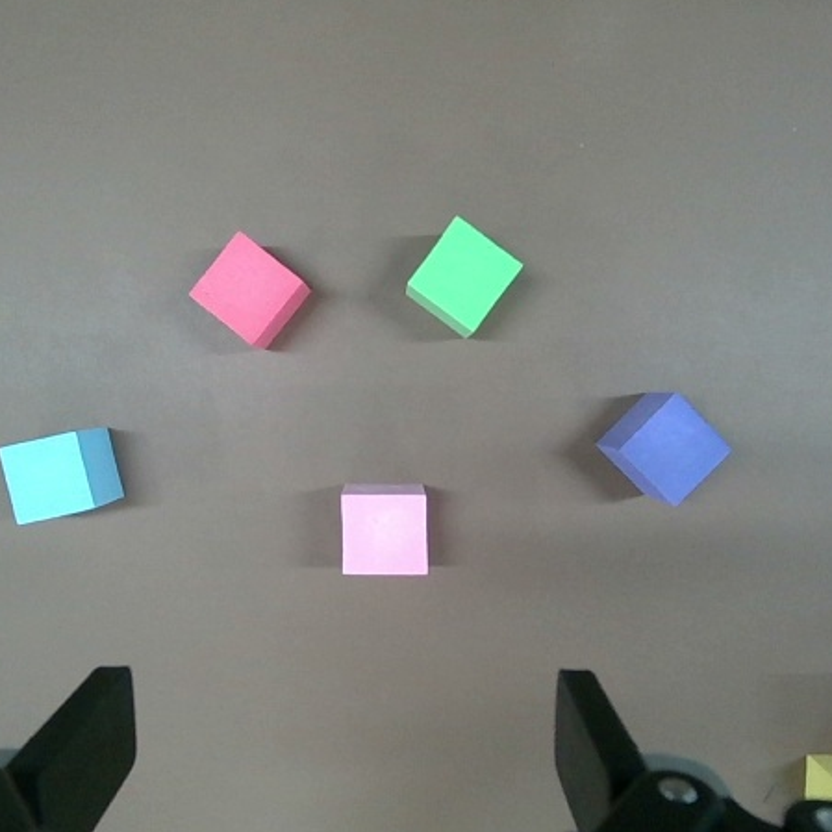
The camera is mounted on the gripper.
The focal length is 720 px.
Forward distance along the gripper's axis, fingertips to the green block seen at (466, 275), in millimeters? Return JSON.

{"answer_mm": 363}

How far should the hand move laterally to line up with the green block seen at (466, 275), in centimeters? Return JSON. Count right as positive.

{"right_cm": 6.4}

